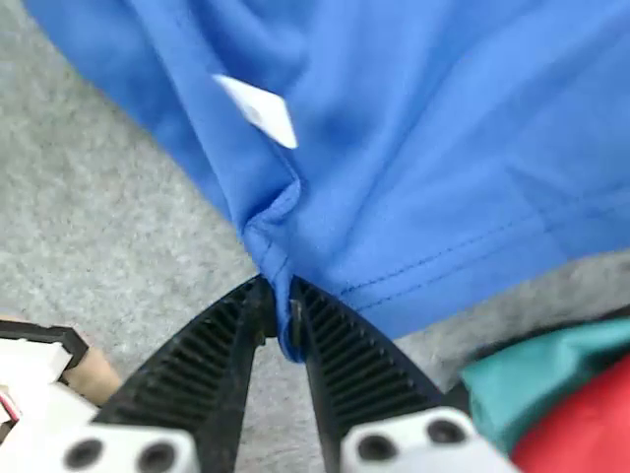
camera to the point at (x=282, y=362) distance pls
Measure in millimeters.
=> roughly 206 mm
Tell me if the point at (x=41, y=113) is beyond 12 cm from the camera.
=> yes
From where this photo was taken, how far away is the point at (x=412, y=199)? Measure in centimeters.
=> roughly 15.8 cm
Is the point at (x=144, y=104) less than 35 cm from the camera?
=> yes
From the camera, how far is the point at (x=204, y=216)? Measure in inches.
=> roughly 6.8 in
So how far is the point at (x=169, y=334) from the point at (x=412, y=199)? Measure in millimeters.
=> roughly 123 mm
